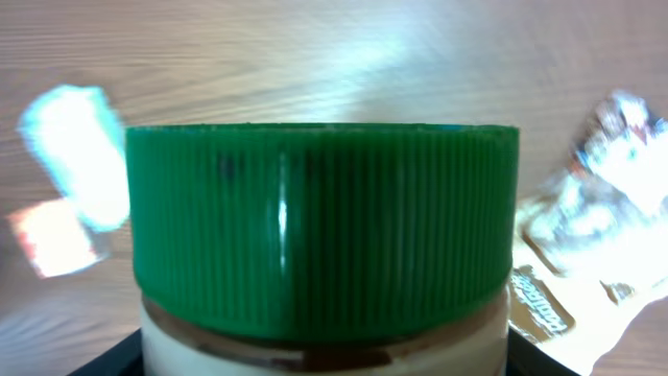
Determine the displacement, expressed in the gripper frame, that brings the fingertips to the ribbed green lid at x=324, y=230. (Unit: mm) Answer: Left by 1 mm, then up by 44 mm, then back by 28 mm
